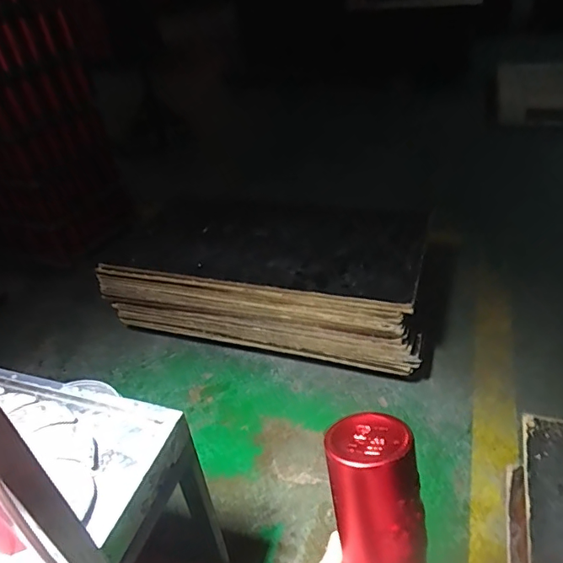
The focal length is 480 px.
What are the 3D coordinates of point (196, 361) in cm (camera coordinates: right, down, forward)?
(-32.7, 30.8, 186.0)

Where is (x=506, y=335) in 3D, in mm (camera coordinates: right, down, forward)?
(864, 208, 1844)

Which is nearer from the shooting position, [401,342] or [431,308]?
[401,342]

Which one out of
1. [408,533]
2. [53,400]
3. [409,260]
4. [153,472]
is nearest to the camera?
[408,533]

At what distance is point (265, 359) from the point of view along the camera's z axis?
182.4 centimetres

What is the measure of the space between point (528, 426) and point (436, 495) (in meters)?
0.364

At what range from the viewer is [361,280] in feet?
5.257

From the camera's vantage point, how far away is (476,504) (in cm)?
139.0

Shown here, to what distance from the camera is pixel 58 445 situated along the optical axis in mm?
833

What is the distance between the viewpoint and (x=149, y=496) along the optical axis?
768 millimetres

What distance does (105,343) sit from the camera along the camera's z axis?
1.951 meters

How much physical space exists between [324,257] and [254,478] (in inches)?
30.52

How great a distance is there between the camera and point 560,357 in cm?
169.7

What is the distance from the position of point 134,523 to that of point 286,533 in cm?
80.0

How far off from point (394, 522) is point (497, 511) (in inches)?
45.12

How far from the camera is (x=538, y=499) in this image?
1.029 metres

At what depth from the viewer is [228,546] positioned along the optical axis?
1.360 m

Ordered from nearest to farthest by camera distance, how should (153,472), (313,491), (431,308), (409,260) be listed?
(153,472) → (313,491) → (409,260) → (431,308)

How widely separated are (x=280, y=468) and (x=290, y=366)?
403 millimetres

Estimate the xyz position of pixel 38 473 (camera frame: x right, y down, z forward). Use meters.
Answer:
(-0.231, 0.182, 0.458)

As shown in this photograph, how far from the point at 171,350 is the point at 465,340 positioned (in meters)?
1.151

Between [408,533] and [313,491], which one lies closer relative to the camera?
[408,533]
